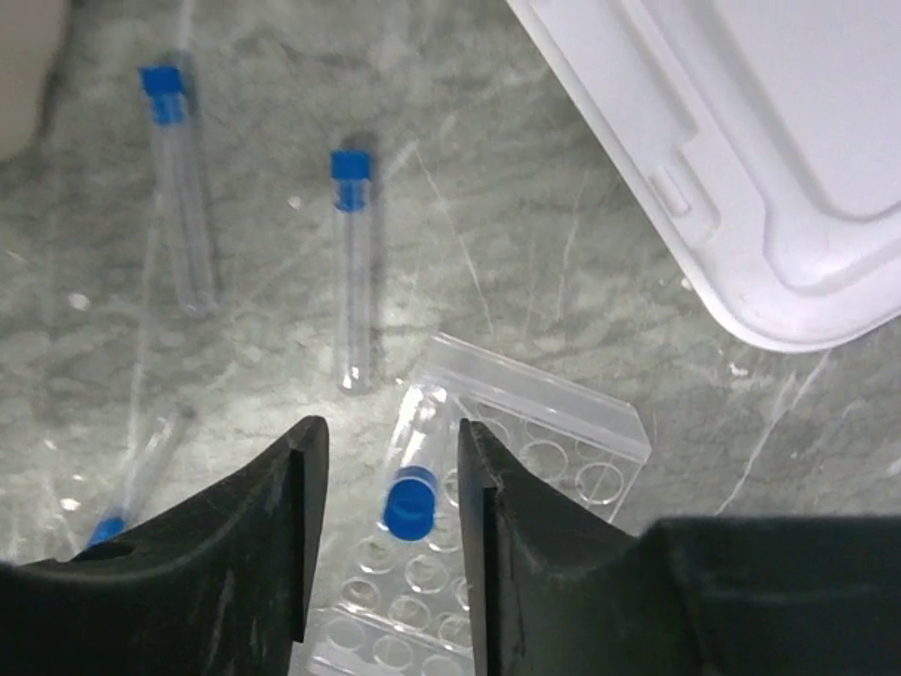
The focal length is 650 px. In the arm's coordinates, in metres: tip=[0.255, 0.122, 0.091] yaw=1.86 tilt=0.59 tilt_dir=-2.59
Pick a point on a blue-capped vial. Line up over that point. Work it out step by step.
Blue-capped vial: pixel (412, 489)
Spot straight below the gripper: (442, 335)
Gap right in the image ≈ 0.005 m, after correcting for the viewing angle (in raw pixels, the point is left of the landing spot)
Gap up in the image ≈ -0.016 m
Image right, in the arm's axes = (cos(yaw), sin(yaw)) = (cos(1.86), sin(1.86)) = (-0.285, 0.958)
Image up, in the arm's axes = (-sin(yaw), cos(yaw)) = (-0.958, -0.285)
Move = gap right * image right + gap up * image up = 0.005 * (-0.285, 0.958) + (-0.016) * (-0.958, -0.285) = (0.014, 0.009) m
New position = tip + move = (0.255, 0.122) + (0.014, 0.009) = (0.269, 0.131) m
Distance to move = sqrt(0.014^2 + 0.009^2) = 0.017 m
Lined up already (within 0.02 m)? 0.017 < 0.02, so yes
